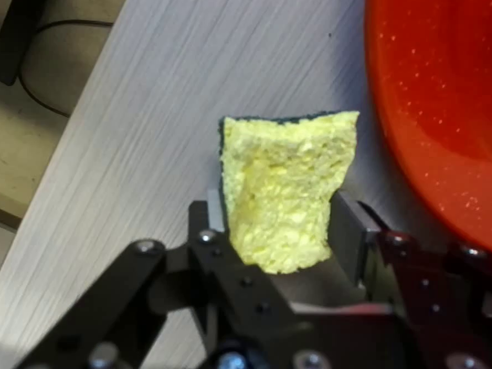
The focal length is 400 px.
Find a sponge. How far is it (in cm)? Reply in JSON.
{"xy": [294, 175], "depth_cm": 15.7}
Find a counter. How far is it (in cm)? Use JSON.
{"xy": [155, 136], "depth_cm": 18.0}
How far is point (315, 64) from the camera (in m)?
0.170
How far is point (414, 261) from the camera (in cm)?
11.4
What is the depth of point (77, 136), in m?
0.178
